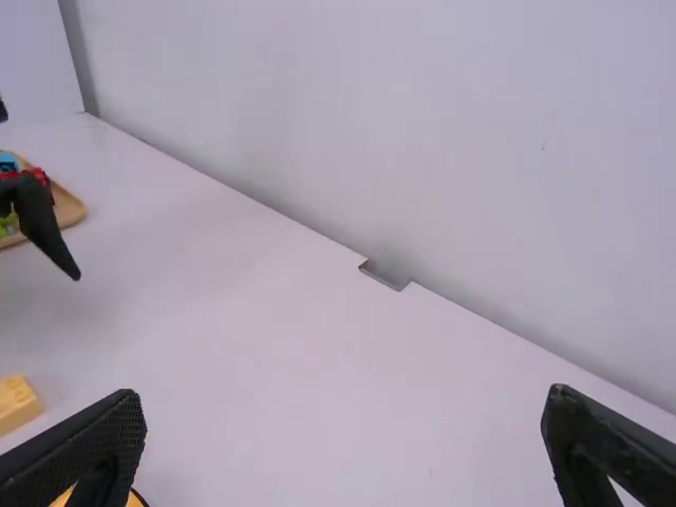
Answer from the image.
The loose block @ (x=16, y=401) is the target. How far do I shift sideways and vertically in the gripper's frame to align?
left by 0.247 metres, then down by 0.162 metres
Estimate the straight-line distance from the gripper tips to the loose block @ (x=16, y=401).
~0.337 metres
